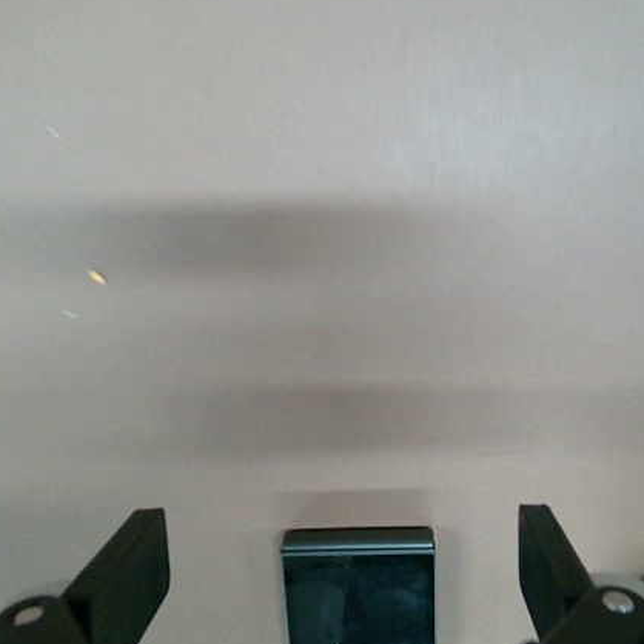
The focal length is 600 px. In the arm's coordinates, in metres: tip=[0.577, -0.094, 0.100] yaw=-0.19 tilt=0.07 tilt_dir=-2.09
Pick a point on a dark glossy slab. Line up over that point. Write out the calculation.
Dark glossy slab: pixel (359, 595)
Spot straight below the gripper: (361, 391)
Error right in the picture ≈ -0.002 m
Error up in the picture ≈ -0.097 m
Picture right, in the arm's axes = (cos(yaw), sin(yaw)) = (cos(-0.19), sin(-0.19)) = (0.982, -0.189)
Picture up, in the arm's axes = (-sin(yaw), cos(yaw)) = (0.189, 0.982)
Move = error right × picture right + error up × picture up = -0.002 × (0.982, -0.189) + (-0.097) × (0.189, 0.982) = (-0.020, -0.095) m
New position = tip + move = (0.577, -0.094) + (-0.020, -0.095) = (0.557, -0.189) m
Length of the move = √((-0.020)² + (-0.095)²) = 0.097 m
Lined up already (within 0.02 m)? 0.097 ≥ 0.02, so no
